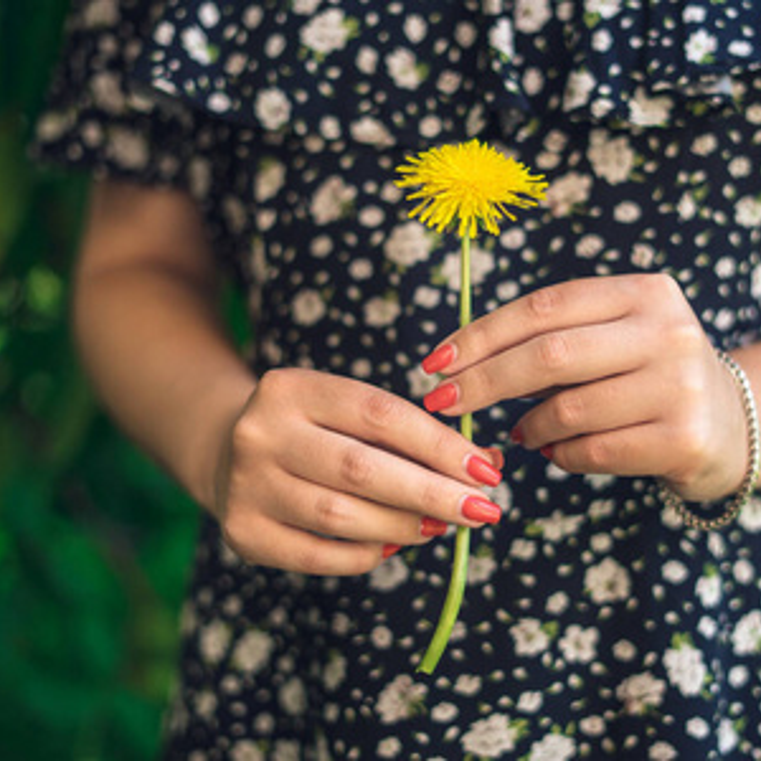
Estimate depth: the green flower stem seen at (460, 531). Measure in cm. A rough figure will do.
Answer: 61cm
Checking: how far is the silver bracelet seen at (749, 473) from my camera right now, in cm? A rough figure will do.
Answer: 66cm
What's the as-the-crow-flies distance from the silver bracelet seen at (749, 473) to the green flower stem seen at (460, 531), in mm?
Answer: 128mm
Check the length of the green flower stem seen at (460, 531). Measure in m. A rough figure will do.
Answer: 0.16m
